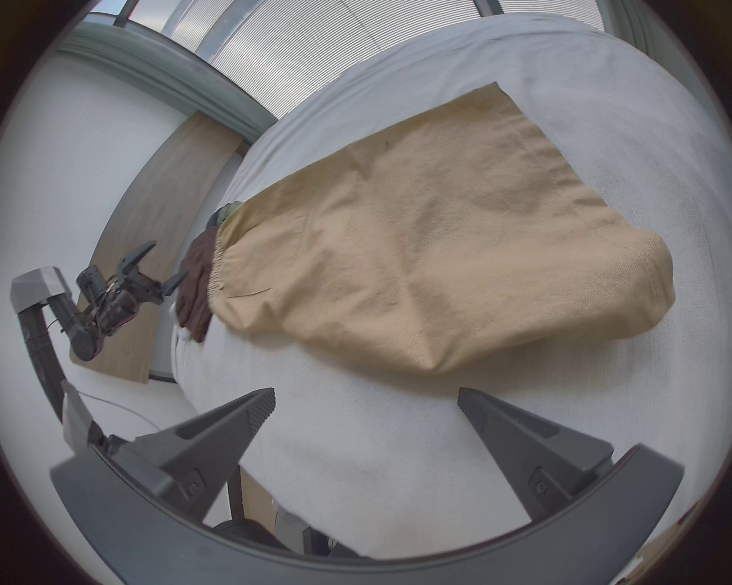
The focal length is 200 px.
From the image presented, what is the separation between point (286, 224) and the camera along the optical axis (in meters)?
0.251

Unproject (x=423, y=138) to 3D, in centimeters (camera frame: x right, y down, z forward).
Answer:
(6.0, -15.9, 16.8)

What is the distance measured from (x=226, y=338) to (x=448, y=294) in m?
0.361

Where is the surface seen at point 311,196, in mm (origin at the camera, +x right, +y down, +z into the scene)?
(-70, -124, 237)

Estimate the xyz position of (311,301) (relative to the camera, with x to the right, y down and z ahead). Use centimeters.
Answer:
(-4.4, 0.8, 15.9)

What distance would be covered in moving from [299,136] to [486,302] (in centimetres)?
59.5

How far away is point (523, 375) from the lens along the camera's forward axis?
0.279 ft

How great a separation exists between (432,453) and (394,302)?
10.3cm

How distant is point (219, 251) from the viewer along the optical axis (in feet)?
1.002

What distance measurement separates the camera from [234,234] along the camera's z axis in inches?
11.49

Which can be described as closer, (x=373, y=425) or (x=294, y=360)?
(x=373, y=425)

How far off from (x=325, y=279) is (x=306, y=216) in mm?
122

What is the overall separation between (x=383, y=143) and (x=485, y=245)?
0.164m

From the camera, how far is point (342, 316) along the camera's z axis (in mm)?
137

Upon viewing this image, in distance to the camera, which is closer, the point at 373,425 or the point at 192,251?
the point at 373,425

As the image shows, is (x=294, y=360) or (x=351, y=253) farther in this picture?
(x=294, y=360)

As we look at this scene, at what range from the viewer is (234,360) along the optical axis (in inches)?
10.39

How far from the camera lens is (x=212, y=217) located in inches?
20.57

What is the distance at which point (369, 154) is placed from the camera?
0.198 metres

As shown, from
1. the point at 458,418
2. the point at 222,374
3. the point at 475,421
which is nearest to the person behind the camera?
the point at 475,421

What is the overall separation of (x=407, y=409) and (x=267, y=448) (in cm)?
18.1

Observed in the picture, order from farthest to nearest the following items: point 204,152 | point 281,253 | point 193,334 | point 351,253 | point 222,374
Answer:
1. point 204,152
2. point 193,334
3. point 222,374
4. point 281,253
5. point 351,253

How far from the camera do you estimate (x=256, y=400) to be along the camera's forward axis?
0.074m
